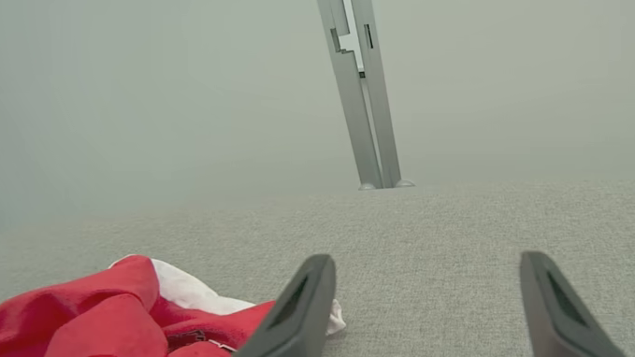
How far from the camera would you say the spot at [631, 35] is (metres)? 0.601 m
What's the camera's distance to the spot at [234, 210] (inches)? 20.3 in
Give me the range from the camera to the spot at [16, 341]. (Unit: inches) 10.9 in
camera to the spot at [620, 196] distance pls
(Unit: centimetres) 35.6 cm
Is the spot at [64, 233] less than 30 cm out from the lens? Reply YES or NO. NO
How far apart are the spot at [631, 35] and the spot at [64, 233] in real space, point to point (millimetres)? 774 mm
